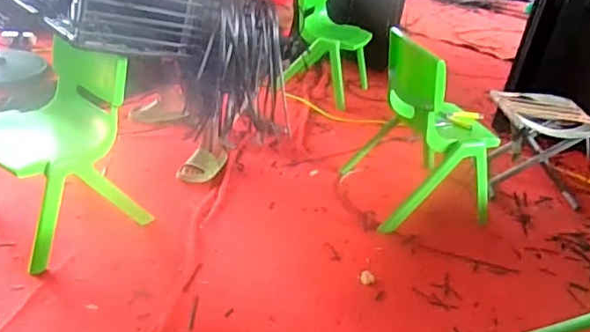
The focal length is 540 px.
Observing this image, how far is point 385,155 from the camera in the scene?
2039 millimetres

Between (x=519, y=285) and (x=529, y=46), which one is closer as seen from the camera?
(x=519, y=285)

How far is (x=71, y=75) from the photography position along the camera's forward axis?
142.5 centimetres

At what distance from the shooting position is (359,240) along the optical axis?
1.557 metres

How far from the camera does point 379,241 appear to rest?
157.0cm

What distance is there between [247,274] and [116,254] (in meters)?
0.351

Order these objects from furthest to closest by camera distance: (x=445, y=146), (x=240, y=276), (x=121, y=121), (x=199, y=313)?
1. (x=121, y=121)
2. (x=445, y=146)
3. (x=240, y=276)
4. (x=199, y=313)

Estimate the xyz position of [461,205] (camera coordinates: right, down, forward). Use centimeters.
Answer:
(53.4, 12.7, 173.3)

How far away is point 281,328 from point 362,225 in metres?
0.511

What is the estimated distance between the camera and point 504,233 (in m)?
1.690

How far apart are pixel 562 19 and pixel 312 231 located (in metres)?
1.594

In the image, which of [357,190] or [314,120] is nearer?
[357,190]

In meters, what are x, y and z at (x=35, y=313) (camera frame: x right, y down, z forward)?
(-0.585, 0.334, 1.193)

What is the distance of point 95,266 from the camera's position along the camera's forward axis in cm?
134.3

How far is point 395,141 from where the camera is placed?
84.01 inches

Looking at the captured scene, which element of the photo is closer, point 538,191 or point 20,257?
point 20,257

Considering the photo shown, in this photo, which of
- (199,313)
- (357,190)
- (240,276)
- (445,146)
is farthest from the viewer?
(357,190)

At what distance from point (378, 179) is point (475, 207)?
0.352 meters

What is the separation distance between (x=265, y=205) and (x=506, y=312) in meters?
0.732

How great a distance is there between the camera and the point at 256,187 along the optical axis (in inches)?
68.48

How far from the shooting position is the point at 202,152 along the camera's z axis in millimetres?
1749

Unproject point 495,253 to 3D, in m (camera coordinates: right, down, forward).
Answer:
(0.589, 0.257, 1.596)

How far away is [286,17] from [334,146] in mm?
610
